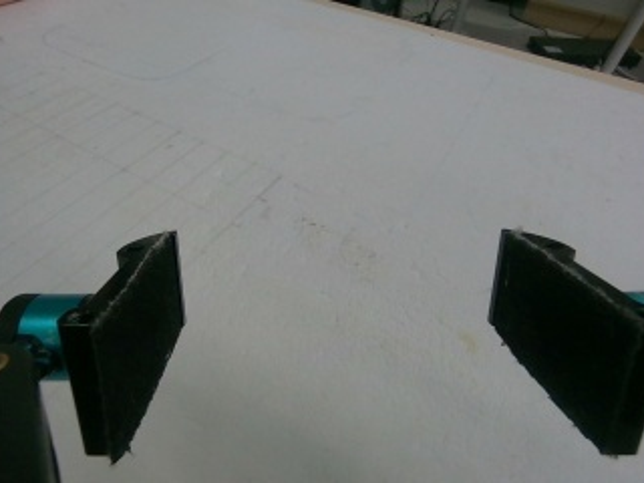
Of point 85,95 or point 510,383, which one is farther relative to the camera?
point 85,95

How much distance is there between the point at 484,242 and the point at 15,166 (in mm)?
264

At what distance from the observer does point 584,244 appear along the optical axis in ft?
0.790

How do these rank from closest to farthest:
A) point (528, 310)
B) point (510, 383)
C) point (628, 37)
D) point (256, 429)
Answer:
point (528, 310), point (256, 429), point (510, 383), point (628, 37)

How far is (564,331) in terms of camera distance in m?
0.083

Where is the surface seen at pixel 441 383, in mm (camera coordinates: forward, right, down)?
(176, 47, 56)

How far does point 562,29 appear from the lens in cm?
212.6

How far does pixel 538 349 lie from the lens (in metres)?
0.090

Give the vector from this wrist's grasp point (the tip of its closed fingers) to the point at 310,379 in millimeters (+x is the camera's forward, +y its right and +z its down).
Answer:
(58, -5, 47)

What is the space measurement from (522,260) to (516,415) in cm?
10.4

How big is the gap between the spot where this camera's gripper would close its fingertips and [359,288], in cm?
9.4

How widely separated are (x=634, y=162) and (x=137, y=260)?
1.080 ft

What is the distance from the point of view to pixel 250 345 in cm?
17.8

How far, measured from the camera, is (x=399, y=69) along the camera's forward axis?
364 mm

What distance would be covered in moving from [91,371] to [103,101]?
0.284 metres

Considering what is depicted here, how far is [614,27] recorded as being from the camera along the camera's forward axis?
6.563ft

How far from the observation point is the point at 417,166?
27.3 cm

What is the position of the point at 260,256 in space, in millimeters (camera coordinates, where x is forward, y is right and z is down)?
(211, -30, 7)

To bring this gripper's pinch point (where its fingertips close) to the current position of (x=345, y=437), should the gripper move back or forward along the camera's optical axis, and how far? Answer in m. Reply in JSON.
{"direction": "forward", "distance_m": 0.045}

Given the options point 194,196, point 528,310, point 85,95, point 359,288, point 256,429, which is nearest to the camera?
point 528,310

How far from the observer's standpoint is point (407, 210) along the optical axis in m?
0.244

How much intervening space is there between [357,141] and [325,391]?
17.1 centimetres

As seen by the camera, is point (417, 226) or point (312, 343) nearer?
point (312, 343)

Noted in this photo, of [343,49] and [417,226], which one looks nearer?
[417,226]

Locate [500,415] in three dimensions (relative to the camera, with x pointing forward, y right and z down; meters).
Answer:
(0.170, 0.067, 0.066)

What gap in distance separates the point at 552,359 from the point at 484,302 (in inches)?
4.89

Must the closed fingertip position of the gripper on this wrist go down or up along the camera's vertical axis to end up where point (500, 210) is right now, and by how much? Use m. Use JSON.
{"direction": "up", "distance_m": 0.024}
